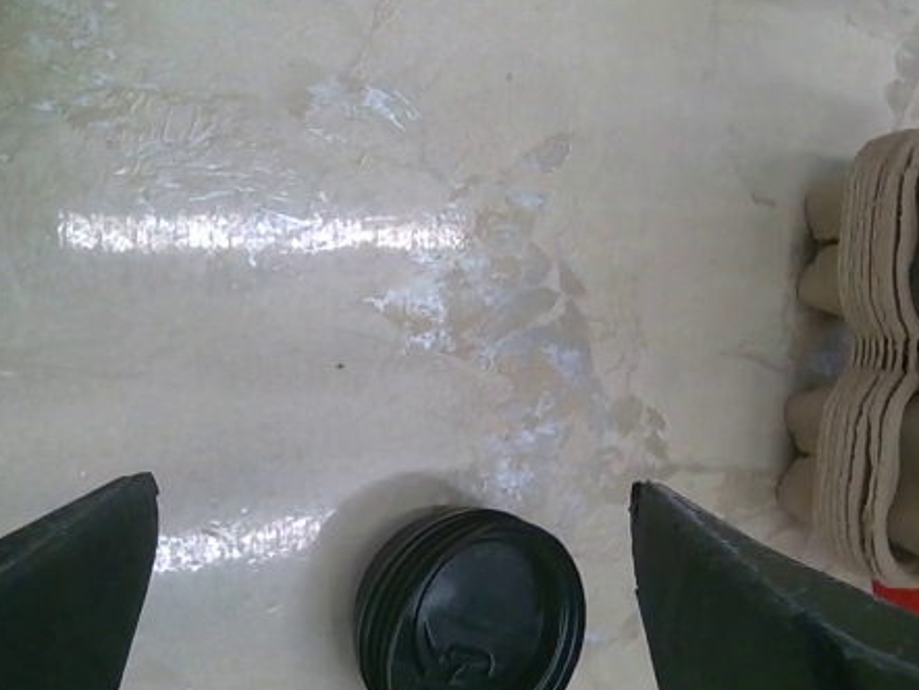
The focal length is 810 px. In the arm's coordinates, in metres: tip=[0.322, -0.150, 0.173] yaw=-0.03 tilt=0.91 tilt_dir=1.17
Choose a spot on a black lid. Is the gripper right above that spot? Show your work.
Black lid: pixel (470, 599)
Going straight down, the gripper lands at: (217, 421)
Gap right in the image ≈ 0.090 m
Gap up in the image ≈ -0.069 m
Image right, in the arm's axes = (cos(yaw), sin(yaw)) = (cos(-0.03), sin(-0.03)) = (1.000, -0.030)
Image up, in the arm's axes = (-sin(yaw), cos(yaw)) = (0.030, 1.000)
Move = gap right * image right + gap up * image up = 0.090 * (1.000, -0.030) + (-0.069) * (0.030, 1.000) = (0.088, -0.072) m
Goal = tip + move = (0.322, -0.150) + (0.088, -0.072) = (0.410, -0.222) m
Length of the move = sqrt(0.088^2 + (-0.072)^2) = 0.114 m
Lined up (within 0.02 m)? 0.114 >= 0.02, so no
